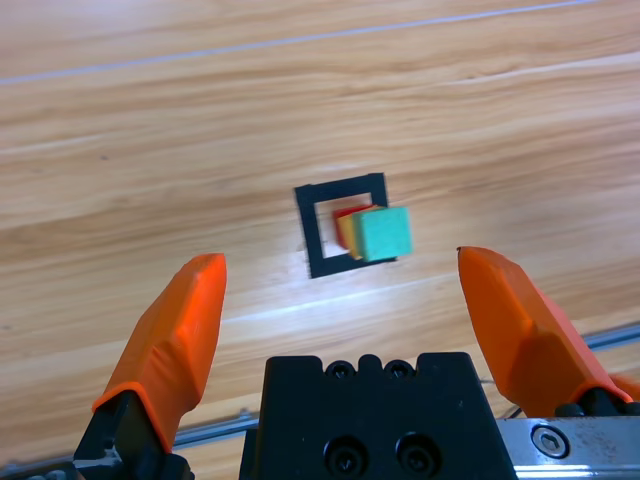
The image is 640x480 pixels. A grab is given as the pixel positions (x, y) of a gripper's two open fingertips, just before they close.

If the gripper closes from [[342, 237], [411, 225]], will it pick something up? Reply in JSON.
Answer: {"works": true}

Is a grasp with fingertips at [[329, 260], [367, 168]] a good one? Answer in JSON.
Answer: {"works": false, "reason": "slips"}

